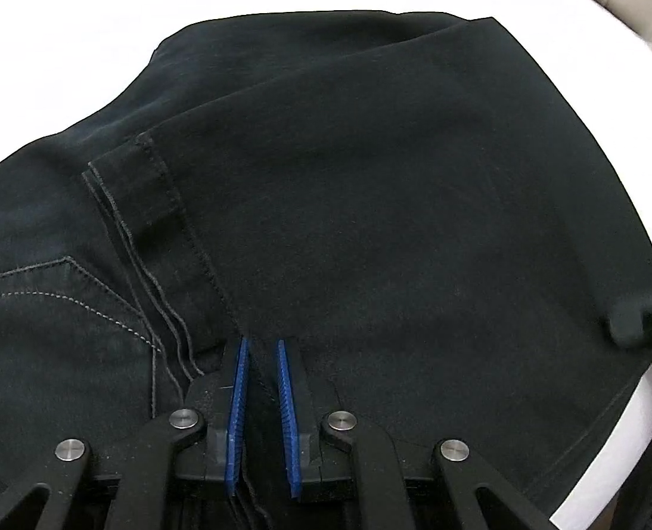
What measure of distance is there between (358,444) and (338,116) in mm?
129

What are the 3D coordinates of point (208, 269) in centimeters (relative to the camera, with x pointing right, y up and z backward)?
(-4.1, -0.2, -12.6)

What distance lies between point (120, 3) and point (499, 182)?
34.7 centimetres

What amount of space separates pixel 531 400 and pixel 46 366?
0.196m

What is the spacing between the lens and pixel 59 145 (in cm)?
12.2

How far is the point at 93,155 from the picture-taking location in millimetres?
126

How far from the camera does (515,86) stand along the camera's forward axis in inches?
7.47

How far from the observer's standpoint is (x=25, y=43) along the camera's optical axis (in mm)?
215

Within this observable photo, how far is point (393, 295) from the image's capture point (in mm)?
140

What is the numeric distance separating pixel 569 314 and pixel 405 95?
0.436 ft

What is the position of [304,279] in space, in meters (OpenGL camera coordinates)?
(-0.008, -0.005, -0.133)

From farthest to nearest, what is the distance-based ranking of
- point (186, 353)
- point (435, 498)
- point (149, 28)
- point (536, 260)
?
point (149, 28) > point (536, 260) > point (186, 353) > point (435, 498)

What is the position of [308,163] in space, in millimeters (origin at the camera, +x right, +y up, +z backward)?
(-6, 41, -146)

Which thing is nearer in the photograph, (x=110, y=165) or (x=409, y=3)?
(x=110, y=165)

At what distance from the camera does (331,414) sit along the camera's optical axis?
83mm

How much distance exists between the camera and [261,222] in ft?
0.446

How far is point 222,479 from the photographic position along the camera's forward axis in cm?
6.4

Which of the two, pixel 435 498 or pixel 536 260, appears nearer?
pixel 435 498

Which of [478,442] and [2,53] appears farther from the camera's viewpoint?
[2,53]

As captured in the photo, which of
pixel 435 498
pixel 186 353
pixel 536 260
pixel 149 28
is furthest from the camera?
pixel 149 28

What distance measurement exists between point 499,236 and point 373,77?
95mm

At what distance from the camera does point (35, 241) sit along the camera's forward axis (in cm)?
11.2

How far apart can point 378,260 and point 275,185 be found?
4.9cm
